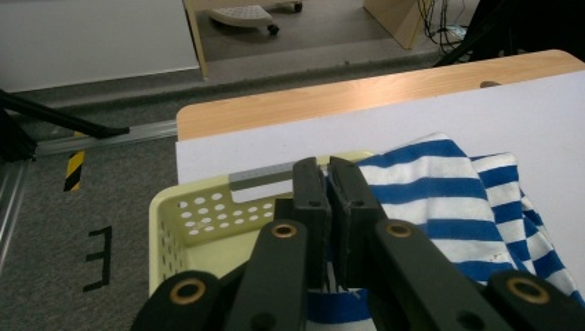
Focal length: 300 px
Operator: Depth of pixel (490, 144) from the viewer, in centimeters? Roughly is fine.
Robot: Approximately 42 centimeters.
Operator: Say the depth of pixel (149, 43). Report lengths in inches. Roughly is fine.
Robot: Approximately 49 inches.
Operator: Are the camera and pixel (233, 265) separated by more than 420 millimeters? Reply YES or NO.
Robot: NO.
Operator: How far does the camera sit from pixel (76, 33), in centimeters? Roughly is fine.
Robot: Approximately 112 centimeters.
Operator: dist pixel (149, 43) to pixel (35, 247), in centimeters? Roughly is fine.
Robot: Approximately 85 centimeters.
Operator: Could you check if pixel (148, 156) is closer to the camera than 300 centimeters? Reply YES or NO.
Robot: YES.
